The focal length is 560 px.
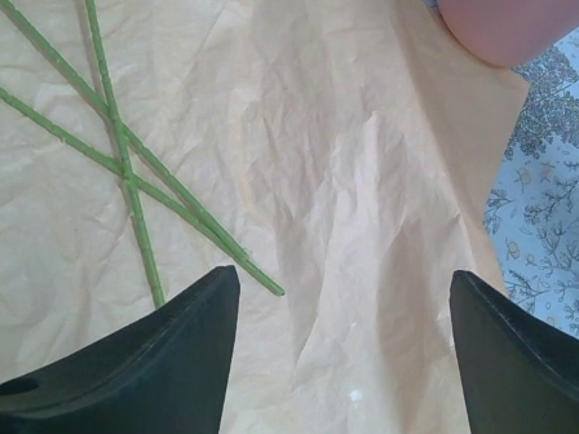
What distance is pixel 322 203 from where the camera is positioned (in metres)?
0.362

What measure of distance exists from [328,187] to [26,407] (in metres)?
0.305

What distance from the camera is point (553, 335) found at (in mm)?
93

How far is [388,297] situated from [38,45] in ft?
0.854

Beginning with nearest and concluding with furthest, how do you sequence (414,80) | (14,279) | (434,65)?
1. (14,279)
2. (414,80)
3. (434,65)

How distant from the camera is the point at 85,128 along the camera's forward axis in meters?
0.338

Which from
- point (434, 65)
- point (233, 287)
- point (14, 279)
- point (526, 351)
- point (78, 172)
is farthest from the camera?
point (434, 65)

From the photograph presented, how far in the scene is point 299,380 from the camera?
1.133ft

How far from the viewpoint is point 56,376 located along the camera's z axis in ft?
0.273

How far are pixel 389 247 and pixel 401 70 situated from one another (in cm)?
12.5

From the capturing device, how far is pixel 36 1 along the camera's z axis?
343mm

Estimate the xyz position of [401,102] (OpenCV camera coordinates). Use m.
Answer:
(0.077, -0.078, 0.371)

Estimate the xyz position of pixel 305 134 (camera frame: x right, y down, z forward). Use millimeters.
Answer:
(12, -54, 369)

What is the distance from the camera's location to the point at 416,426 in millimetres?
346

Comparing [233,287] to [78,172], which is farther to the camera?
[78,172]

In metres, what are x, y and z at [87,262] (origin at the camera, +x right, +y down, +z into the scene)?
(-0.109, 0.025, 0.319)

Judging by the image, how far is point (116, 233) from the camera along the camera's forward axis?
329 mm

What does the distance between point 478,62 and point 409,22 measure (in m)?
0.073

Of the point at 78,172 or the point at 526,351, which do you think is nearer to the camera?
the point at 526,351

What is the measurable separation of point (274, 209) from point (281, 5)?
14.8 cm

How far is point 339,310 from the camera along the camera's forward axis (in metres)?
0.358

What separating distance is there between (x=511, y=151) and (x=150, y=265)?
1.023ft

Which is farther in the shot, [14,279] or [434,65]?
[434,65]
